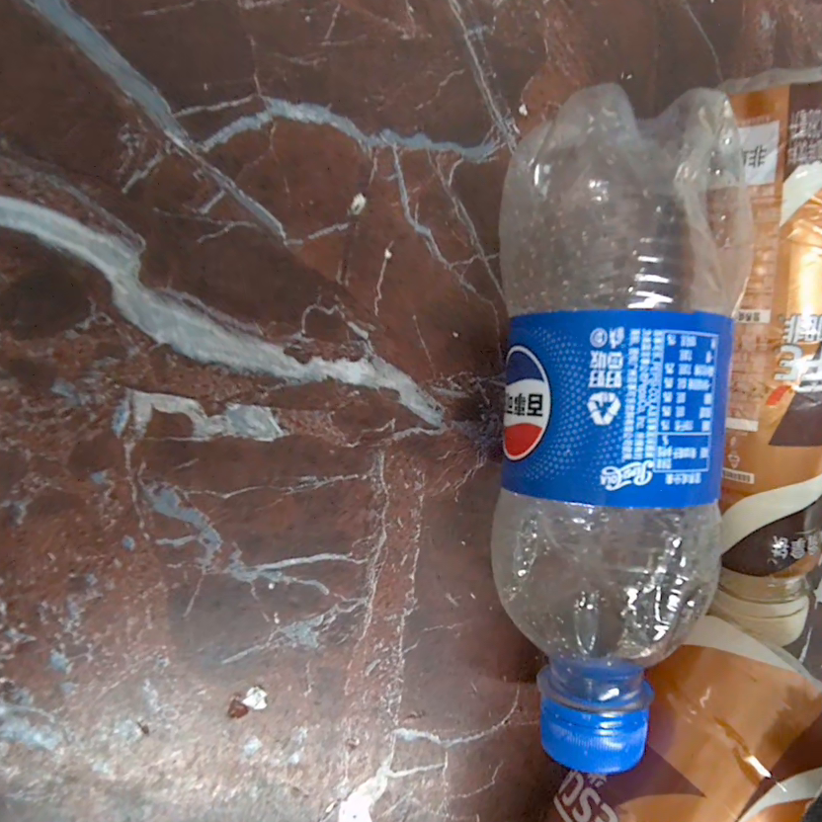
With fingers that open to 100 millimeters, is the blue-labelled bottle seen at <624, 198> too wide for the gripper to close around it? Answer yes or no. no
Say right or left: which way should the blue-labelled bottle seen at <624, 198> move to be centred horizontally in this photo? left
